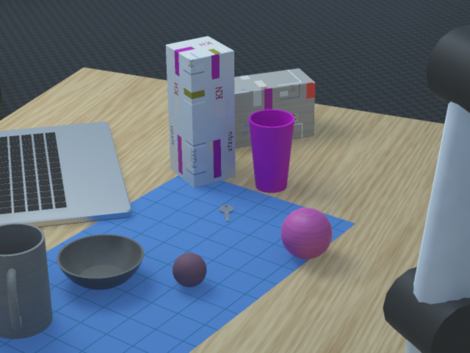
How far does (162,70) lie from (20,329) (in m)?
2.58

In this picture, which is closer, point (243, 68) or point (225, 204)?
point (225, 204)

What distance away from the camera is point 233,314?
1.31m

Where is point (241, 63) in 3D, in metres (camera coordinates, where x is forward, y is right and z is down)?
(3.823, 0.024, -0.394)

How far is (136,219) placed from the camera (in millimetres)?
1528

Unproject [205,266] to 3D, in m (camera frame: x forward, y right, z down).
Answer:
(1.358, -0.037, 0.112)

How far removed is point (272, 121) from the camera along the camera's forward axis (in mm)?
1603

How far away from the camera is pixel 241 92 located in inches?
66.83

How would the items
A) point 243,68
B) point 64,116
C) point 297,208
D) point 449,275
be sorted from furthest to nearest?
point 243,68, point 64,116, point 297,208, point 449,275

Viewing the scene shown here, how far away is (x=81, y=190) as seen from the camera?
158.2 cm

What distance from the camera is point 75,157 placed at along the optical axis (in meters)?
1.68

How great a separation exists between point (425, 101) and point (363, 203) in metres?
2.00

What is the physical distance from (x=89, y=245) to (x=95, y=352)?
8.06 inches

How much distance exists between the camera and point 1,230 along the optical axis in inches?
50.65

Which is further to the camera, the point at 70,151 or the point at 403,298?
the point at 70,151

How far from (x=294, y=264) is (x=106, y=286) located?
24.7 centimetres

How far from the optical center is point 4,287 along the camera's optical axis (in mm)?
1241

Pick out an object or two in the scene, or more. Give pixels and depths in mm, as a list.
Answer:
- box [201, 110]: 1565 mm
- ball [189, 270]: 1344 mm
